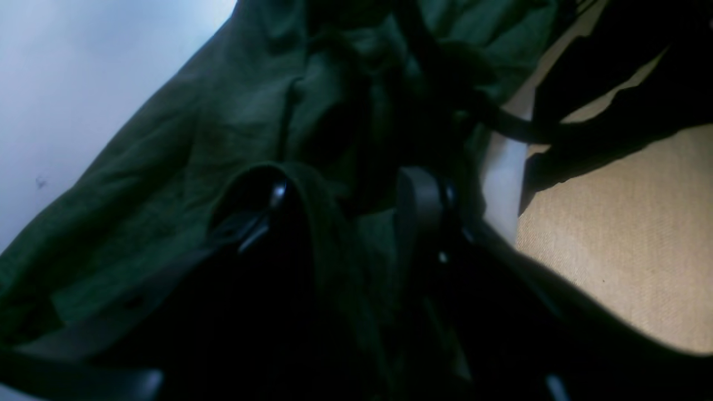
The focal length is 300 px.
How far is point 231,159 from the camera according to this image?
14.9cm

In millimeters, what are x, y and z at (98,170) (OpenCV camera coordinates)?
(-137, -17, 156)

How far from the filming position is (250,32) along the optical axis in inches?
6.87

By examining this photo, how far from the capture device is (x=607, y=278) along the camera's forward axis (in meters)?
1.03

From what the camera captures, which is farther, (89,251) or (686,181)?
(686,181)

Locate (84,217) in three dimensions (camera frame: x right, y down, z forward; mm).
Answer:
(-137, 7, 147)

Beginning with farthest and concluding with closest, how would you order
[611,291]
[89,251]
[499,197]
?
[611,291] > [499,197] > [89,251]

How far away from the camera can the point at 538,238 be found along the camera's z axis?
1022 millimetres

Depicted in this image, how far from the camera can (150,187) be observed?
0.15 metres

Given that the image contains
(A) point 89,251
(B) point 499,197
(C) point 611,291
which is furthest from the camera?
(C) point 611,291

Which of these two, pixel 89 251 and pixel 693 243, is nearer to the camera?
pixel 89 251

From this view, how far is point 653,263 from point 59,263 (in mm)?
1524

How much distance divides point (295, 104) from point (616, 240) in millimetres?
1325

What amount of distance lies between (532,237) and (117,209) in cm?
112.1

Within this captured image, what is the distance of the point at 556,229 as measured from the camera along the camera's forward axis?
1.04 meters

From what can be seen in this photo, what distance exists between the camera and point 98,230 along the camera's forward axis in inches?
5.59

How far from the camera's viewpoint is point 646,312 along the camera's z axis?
102.0 cm

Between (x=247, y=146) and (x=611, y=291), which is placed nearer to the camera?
(x=247, y=146)

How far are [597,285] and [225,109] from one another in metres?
1.26

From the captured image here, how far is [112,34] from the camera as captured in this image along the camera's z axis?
0.589 ft

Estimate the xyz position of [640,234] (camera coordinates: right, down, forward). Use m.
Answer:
(1.017, 0.111, 1.094)

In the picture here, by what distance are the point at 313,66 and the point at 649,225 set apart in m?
1.45
